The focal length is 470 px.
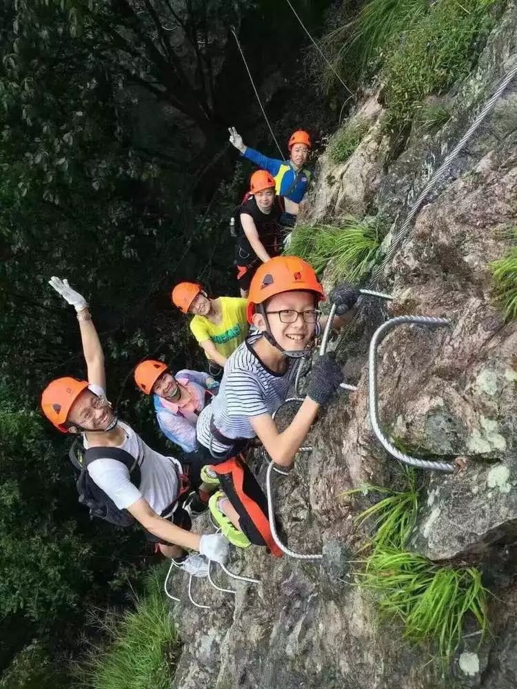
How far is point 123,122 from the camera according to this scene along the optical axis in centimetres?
671

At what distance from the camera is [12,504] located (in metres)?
7.01

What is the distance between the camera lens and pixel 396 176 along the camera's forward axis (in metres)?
3.63

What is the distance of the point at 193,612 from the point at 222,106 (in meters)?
8.58

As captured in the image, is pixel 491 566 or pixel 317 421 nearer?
pixel 491 566

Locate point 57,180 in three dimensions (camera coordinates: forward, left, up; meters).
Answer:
(6.07, 2.60, 2.12)

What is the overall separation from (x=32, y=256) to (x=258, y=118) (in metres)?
5.13

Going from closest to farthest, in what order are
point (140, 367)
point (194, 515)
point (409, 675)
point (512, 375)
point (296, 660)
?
1. point (512, 375)
2. point (409, 675)
3. point (296, 660)
4. point (140, 367)
5. point (194, 515)

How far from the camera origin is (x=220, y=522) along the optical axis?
406cm

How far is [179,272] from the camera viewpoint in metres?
8.67

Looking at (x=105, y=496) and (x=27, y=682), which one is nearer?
(x=105, y=496)

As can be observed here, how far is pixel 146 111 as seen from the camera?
9.16m

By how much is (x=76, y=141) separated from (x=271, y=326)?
14.9 feet

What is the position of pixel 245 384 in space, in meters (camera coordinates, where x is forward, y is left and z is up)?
(2.72, 0.07, -0.23)

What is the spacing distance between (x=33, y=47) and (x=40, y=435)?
5.31m

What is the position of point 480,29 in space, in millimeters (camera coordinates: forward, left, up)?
(3217, -1524, 2162)

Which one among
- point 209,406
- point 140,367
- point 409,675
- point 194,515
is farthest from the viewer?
point 194,515

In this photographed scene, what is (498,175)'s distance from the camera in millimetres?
2297

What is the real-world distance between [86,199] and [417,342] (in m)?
5.82

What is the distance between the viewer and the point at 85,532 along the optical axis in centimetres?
841

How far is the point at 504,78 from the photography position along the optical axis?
7.70ft

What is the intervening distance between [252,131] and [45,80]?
14.7 ft
